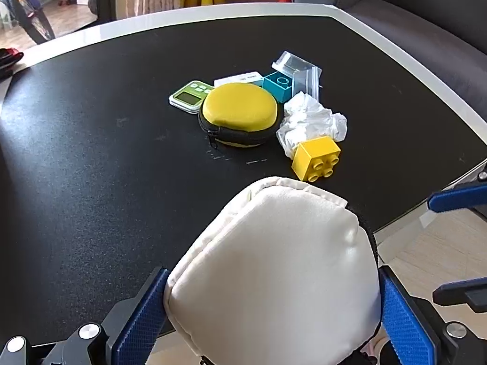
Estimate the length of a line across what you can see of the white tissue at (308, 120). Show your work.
Physical size ≈ 5.2 cm
Edge pixels: (277, 132), (331, 112)
Size in pixels = √((331 − 277)² + (132 − 112)²) = 58 px
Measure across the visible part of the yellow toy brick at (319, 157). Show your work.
Physical size ≈ 4.4 cm
Edge pixels: (292, 167), (340, 150)
Size in pixels = √((340 − 292)² + (167 − 150)²) = 51 px
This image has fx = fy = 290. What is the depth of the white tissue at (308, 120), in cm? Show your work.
Depth = focal length × physical size ÷ size in pixels = 290 × 5.2 ÷ 58 = 26.0 cm
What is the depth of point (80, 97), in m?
0.271
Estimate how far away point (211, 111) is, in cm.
24.2
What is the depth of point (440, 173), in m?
0.291
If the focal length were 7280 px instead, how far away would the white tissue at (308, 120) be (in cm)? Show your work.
Depth = focal length × physical size ÷ size in pixels = 7280 × 5.2 ÷ 58 = 652.7 cm
